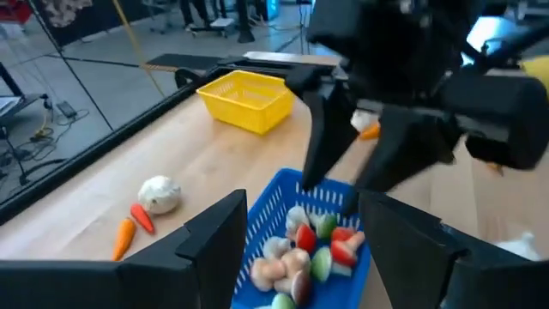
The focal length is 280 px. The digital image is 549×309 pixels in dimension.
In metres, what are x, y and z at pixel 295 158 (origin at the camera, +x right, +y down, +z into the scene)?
(0.028, 0.001, 0.416)

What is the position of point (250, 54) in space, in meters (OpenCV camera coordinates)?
(-0.077, -0.308, 0.829)

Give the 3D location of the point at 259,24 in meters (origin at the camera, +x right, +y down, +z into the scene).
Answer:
(-0.280, -2.157, 4.490)

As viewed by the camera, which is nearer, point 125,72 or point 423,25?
point 423,25

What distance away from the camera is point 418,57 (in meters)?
0.174

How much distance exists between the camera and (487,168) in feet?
1.192

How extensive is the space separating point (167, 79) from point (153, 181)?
3053mm

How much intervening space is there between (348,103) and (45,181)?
435 mm

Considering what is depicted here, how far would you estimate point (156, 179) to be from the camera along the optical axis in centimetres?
33.6

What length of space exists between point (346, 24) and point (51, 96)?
3890 mm

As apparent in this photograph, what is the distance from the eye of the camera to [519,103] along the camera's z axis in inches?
4.71

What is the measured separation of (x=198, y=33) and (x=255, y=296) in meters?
4.908

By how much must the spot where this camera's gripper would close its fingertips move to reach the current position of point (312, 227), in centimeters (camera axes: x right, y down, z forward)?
(2.9, 5.7, 19.3)

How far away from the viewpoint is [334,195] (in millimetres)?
290

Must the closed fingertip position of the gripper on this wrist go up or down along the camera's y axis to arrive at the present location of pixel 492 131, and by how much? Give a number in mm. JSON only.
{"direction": "up", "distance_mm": 32}

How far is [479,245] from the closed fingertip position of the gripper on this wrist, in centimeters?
5.9

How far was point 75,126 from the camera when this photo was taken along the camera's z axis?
8.201 feet

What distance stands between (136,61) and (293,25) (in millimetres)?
2352

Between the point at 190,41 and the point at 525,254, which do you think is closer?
the point at 525,254

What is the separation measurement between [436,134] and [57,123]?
3238 mm

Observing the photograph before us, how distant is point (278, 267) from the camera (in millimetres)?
251

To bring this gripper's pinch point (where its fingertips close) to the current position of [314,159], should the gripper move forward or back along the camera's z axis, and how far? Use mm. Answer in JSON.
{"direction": "forward", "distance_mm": 107}

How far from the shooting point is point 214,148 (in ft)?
1.491

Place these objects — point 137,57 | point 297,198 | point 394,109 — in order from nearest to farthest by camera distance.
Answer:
point 394,109 → point 297,198 → point 137,57

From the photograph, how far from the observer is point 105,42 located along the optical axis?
186.04 inches

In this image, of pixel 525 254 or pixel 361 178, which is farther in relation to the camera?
pixel 525 254

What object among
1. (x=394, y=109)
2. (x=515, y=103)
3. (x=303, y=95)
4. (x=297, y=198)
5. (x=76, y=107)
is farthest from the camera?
(x=76, y=107)
